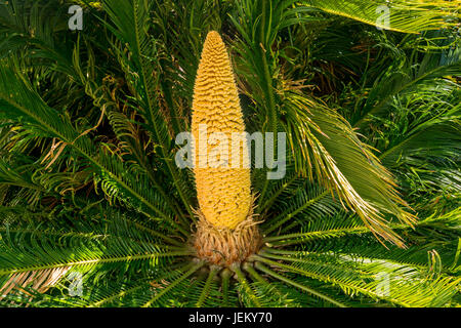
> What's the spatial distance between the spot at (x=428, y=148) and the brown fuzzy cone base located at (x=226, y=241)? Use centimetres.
About 51 centimetres.
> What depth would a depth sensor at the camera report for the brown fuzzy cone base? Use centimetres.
About 136 centimetres.
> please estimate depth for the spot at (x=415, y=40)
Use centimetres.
About 141 centimetres.
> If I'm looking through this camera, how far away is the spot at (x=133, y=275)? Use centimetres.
About 130 centimetres.
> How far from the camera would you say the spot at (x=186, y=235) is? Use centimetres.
About 145 centimetres.
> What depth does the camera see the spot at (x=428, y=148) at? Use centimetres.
About 138 centimetres.
